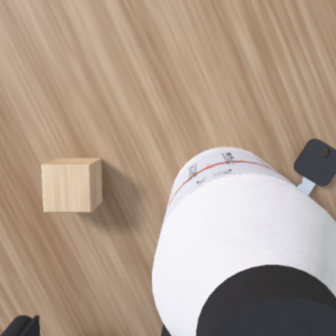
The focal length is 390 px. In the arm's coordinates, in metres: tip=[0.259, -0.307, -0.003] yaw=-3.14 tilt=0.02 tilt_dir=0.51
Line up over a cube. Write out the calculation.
Cube: pixel (72, 184)
Going straight down, the gripper lands at: (169, 263)
Offset right in the image ≈ -0.040 m
Offset up in the image ≈ 0.043 m
Image right, in the arm's axes = (cos(yaw), sin(yaw)) = (cos(-3.14), sin(-3.14)) = (-1.000, -0.002)
Image up, in the arm's axes = (-sin(yaw), cos(yaw)) = (0.002, -1.000)
Move = offset right * image right + offset up * image up = -0.040 * (-1.000, -0.002) + 0.043 * (0.002, -1.000) = (0.040, -0.043) m
Goal = tip + move = (0.259, -0.307) + (0.040, -0.043) = (0.299, -0.350) m
Length of the move = sqrt(0.040^2 + (-0.043)^2) = 0.059 m
Lined up before the move (within 0.02 m)? 0.059 >= 0.02, so no
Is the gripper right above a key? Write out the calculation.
Key: pixel (316, 165)
Going straight down, the gripper lands at: (169, 263)
Offset right in the image ≈ 0.069 m
Offset up in the image ≈ 0.049 m
Image right, in the arm's axes = (cos(yaw), sin(yaw)) = (cos(-3.14), sin(-3.14)) = (-1.000, -0.002)
Image up, in the arm's axes = (-sin(yaw), cos(yaw)) = (0.002, -1.000)
Move = offset right * image right + offset up * image up = 0.069 * (-1.000, -0.002) + 0.049 * (0.002, -1.000) = (-0.069, -0.049) m
Goal = tip + move = (0.259, -0.307) + (-0.069, -0.049) = (0.190, -0.356) m
Length of the move = sqrt((-0.069)^2 + (-0.049)^2) = 0.085 m
Lined up (within 0.02 m)? 0.085 >= 0.02, so no
